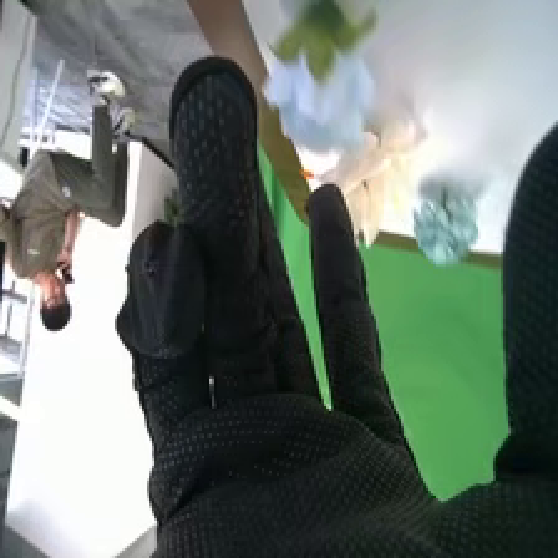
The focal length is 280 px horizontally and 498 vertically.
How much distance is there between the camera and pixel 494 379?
1.012m

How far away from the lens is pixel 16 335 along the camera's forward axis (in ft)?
12.643

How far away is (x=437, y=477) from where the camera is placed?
1.064 m

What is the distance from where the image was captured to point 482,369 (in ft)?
3.375

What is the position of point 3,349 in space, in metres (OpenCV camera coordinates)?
(-3.661, 0.542, 3.683)

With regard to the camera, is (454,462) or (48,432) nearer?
(454,462)

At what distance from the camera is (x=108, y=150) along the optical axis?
2.138 meters

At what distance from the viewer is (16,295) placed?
386.7 cm

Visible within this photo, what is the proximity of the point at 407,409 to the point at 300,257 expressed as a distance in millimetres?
587

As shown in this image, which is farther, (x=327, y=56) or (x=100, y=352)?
(x=100, y=352)

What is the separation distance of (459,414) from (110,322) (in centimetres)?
282.9

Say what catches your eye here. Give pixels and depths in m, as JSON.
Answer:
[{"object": "light blue flower", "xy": [320, 100], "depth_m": 0.107}, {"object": "teal flower", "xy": [447, 225], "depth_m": 0.207}]

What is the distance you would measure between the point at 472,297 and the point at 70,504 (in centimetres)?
332.9

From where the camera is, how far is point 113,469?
2809 millimetres

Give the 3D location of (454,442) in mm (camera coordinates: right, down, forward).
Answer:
(650, 350, 1049)

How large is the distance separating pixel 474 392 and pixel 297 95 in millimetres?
1199

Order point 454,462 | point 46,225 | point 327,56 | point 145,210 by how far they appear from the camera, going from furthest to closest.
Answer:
1. point 145,210
2. point 46,225
3. point 454,462
4. point 327,56

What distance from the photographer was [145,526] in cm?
322.0
